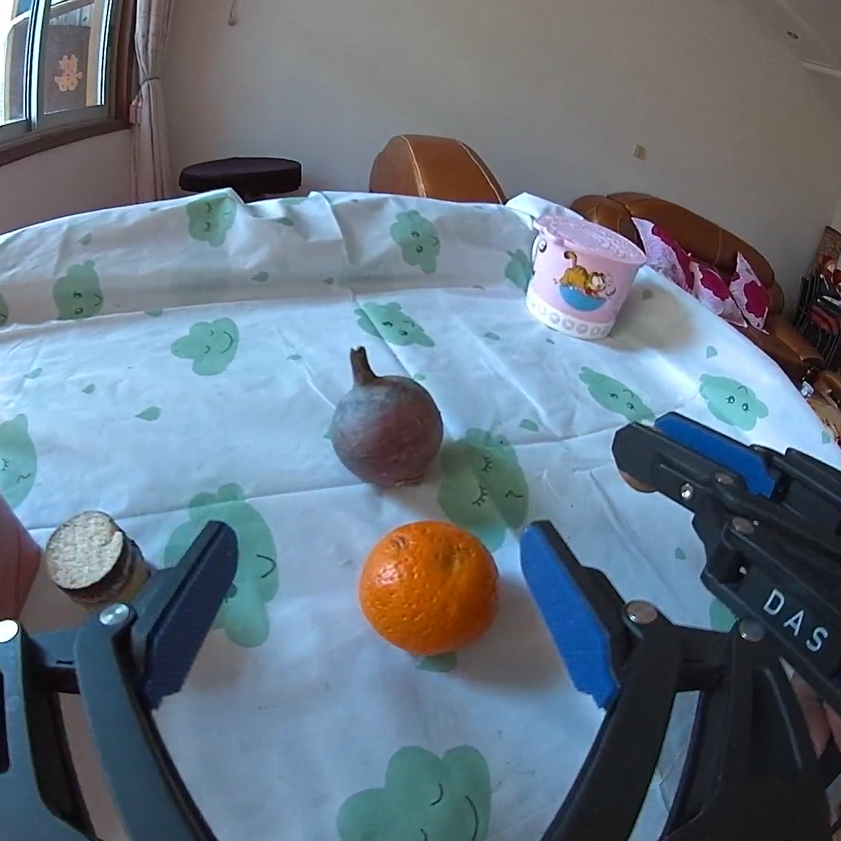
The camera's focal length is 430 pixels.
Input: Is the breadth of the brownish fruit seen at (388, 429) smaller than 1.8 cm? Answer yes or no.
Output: no
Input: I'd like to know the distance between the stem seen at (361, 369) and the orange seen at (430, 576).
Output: 8.7 cm
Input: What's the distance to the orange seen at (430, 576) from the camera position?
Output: 12.0 cm
